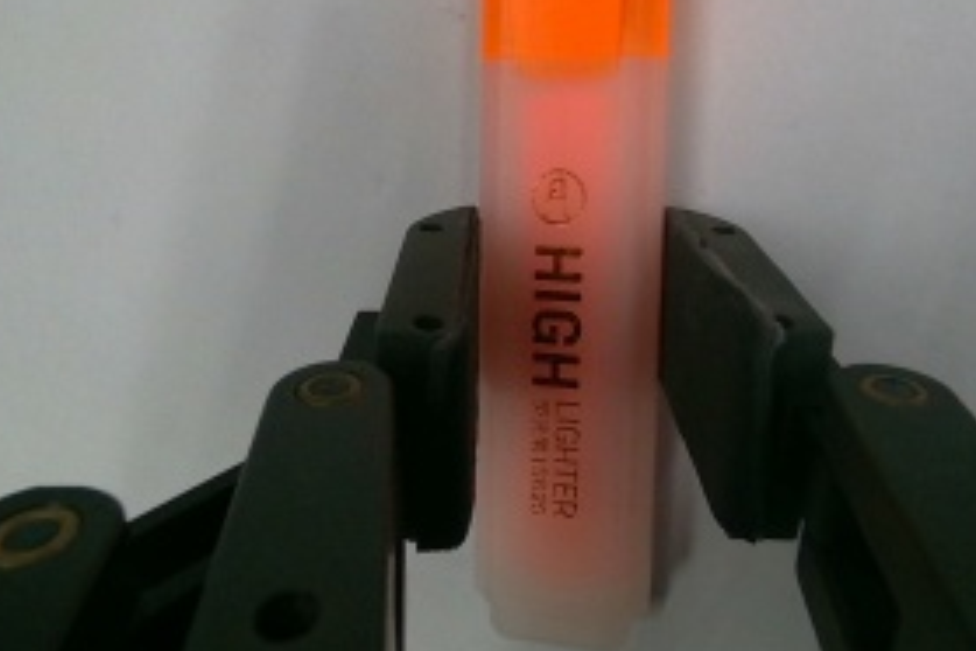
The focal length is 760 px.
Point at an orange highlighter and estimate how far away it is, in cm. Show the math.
Location: (575, 47)
Endpoints: (485, 242), (660, 247)
Size in pixels = √((660 - 485)² + (247 - 242)²) = 175 px
True size ≈ 2.0 cm
Depth = focal length · true size / size in pixels = 760 · 2.0 / 175 = 8.7 cm
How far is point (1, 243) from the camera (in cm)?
13.6
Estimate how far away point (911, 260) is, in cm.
10.1
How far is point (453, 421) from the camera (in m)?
0.074
